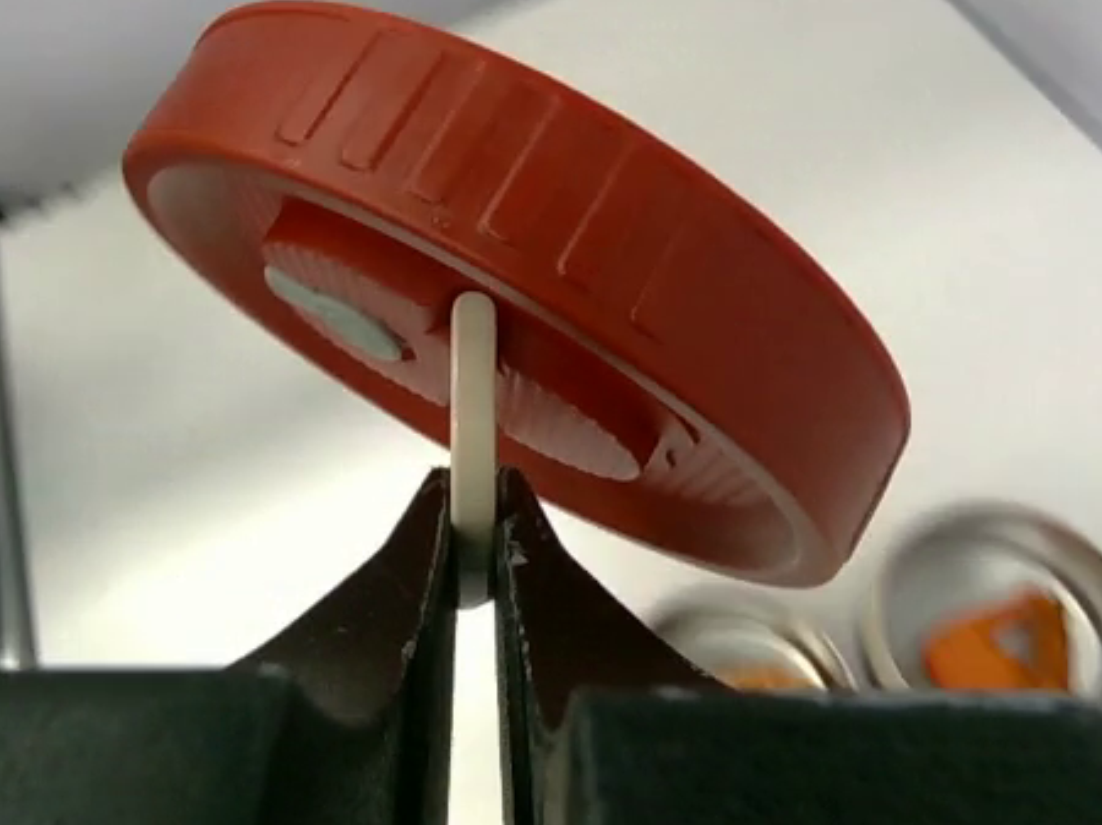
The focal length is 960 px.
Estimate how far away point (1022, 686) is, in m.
0.41
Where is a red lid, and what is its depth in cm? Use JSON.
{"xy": [356, 167], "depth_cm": 9.8}
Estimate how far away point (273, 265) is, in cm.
15.0
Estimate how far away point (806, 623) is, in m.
0.47
